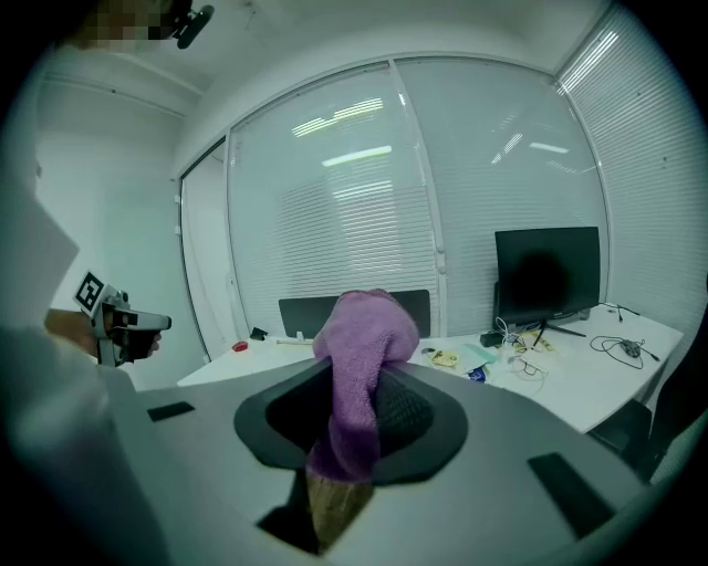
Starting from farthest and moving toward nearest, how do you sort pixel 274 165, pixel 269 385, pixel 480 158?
pixel 274 165, pixel 480 158, pixel 269 385

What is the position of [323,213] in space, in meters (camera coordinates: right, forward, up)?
(-0.157, 0.790, 0.326)

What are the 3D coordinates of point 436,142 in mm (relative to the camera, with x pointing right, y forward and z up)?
(375, 599, 637)

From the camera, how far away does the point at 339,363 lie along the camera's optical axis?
0.307 ft

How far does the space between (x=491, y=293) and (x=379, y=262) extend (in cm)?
54.1

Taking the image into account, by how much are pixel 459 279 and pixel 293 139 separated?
3.796ft

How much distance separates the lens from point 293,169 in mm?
798

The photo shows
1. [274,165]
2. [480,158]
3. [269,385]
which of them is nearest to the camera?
[269,385]

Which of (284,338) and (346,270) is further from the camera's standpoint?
(284,338)

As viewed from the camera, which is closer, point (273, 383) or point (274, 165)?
point (273, 383)

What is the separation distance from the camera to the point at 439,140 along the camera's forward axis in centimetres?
59.4

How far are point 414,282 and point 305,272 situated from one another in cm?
54.2

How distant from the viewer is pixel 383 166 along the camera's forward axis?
684 millimetres

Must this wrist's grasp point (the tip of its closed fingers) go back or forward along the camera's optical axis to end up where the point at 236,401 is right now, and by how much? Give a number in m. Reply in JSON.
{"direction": "back", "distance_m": 0.061}

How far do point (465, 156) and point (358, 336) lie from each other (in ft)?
2.991

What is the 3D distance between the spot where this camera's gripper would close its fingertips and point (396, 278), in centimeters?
66.8

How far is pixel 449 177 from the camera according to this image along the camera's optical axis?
2.019 ft

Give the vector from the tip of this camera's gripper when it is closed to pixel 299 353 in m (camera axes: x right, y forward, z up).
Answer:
(-0.269, 0.657, -0.311)

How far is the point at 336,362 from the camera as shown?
0.094 meters

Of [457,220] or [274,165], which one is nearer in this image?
[457,220]

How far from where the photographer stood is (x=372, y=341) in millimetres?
97

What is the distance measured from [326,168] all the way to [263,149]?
20.51 inches

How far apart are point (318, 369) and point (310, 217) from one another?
0.841 metres

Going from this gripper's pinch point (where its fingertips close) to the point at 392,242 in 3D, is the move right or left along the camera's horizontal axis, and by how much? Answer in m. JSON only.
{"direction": "right", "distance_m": 0.172}

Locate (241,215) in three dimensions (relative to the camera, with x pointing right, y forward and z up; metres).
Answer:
(-0.740, 0.931, 0.422)

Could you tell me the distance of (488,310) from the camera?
25.63 inches

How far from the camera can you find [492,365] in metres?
0.415
